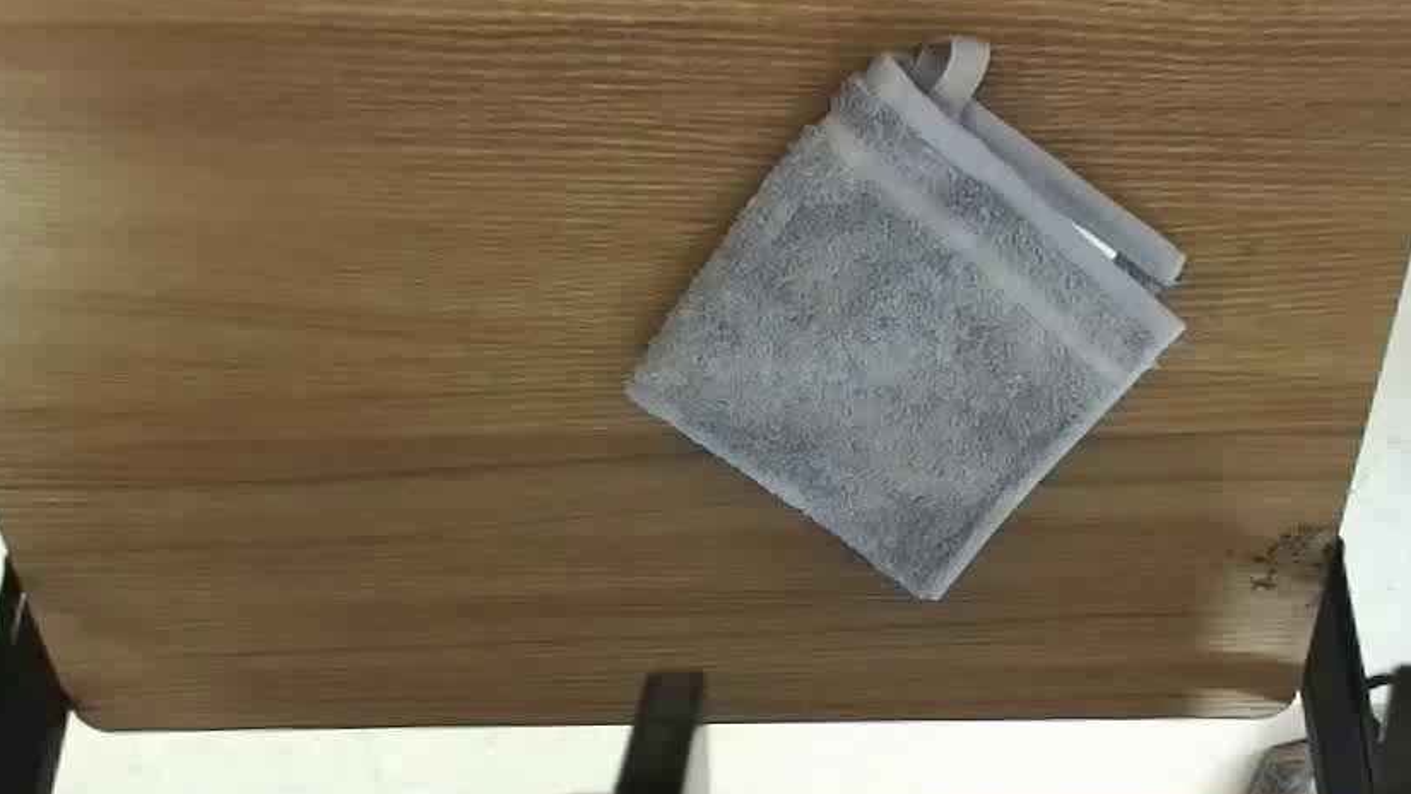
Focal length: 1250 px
Quick check: width of the cloth seen at x=907, y=327?
A. 17.4 cm B. 40.0 cm C. 26.4 cm
A. 17.4 cm
distance from the desk seen at x=312, y=337 to the cloth seen at x=907, y=327?
A. 25.4 cm B. 43.3 cm
A. 25.4 cm
